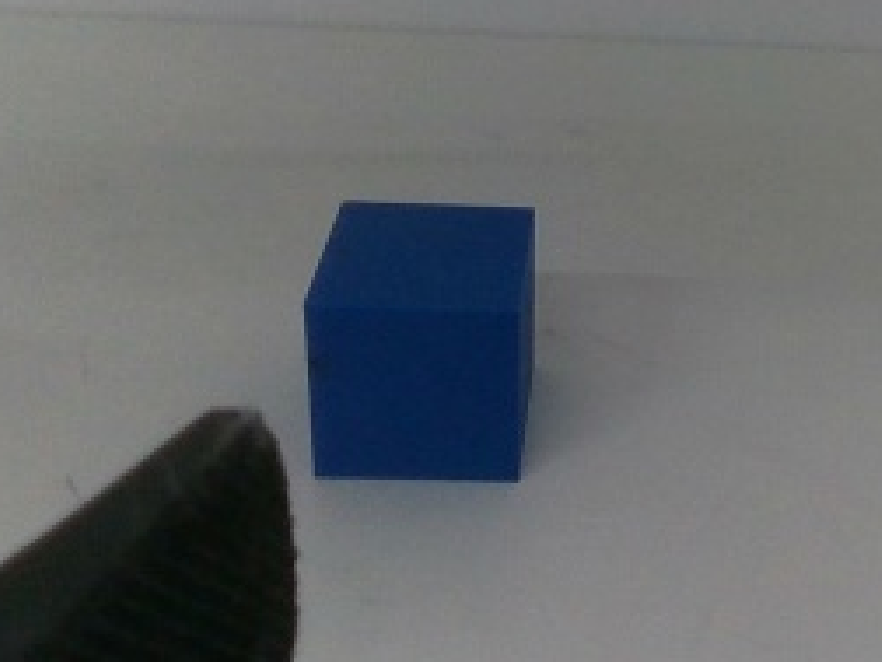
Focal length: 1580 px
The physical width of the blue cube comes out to 53 mm.
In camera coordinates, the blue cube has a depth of 373 mm.
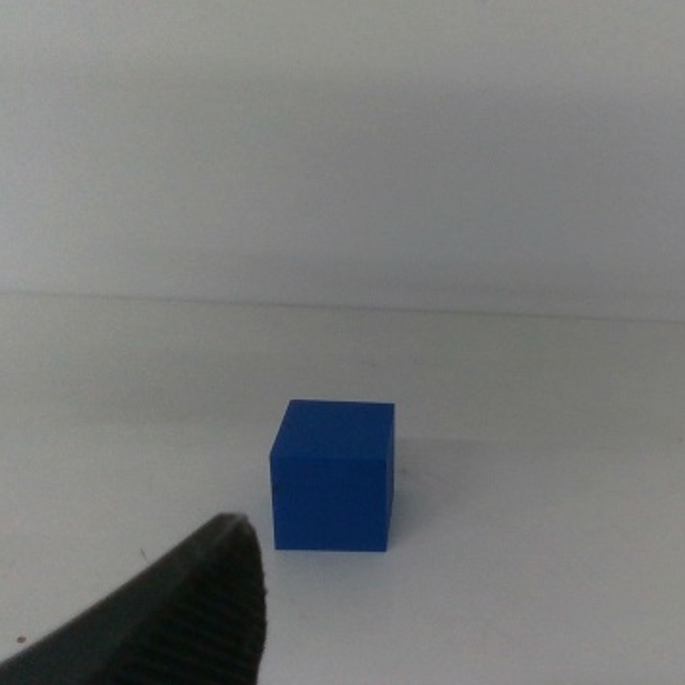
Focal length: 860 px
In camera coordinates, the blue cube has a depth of 377 mm.
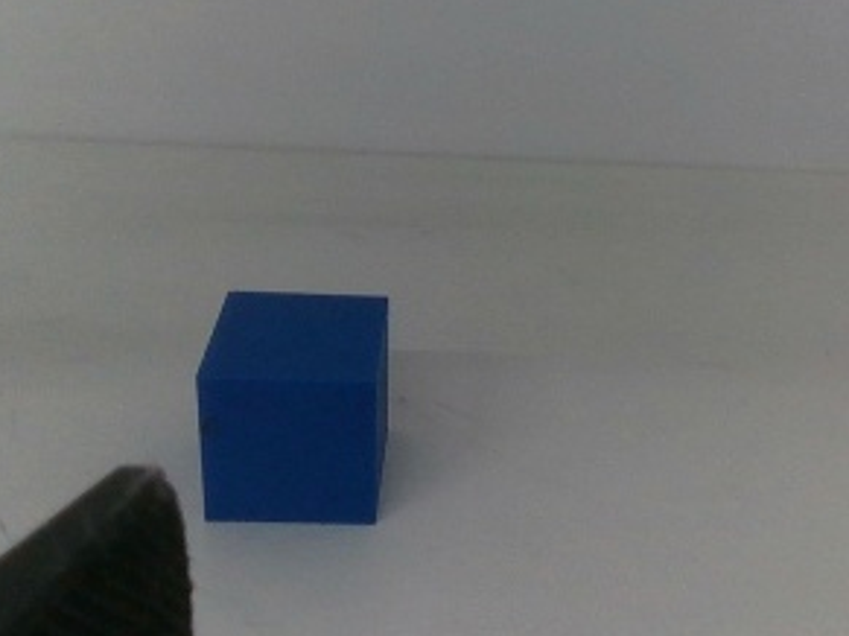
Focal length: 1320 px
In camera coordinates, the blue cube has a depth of 377 mm.
